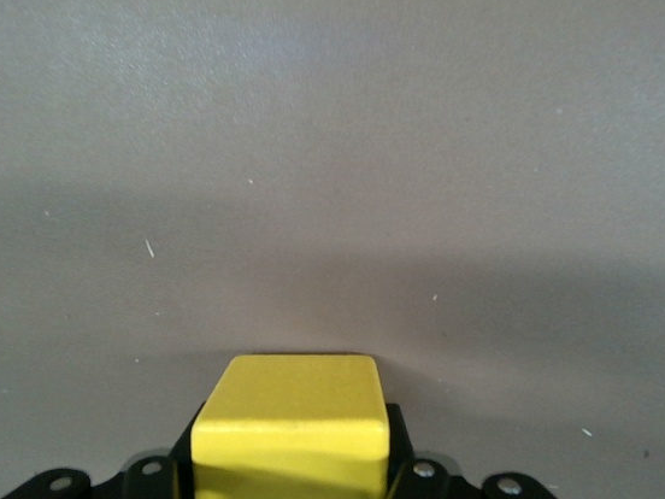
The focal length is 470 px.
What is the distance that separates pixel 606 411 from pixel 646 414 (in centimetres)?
1.4

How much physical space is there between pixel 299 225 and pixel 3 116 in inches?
4.35

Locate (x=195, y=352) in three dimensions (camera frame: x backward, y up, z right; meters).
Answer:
(-0.172, -0.038, -0.051)

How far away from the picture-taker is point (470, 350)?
16.4cm

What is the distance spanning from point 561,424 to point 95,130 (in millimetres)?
195

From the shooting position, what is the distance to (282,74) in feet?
0.502

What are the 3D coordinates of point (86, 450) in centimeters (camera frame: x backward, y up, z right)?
(-18.2, -8.0, -9.8)

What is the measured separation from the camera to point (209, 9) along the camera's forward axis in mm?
151

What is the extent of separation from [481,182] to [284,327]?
0.084 meters

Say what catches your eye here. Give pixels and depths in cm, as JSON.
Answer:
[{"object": "yellow block", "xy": [289, 434], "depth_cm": 11.5}]

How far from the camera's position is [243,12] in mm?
151

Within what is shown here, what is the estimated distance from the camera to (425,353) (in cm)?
16.5

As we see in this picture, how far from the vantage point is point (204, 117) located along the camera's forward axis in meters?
0.157

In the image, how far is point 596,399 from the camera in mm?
163

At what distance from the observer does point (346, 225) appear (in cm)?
16.0
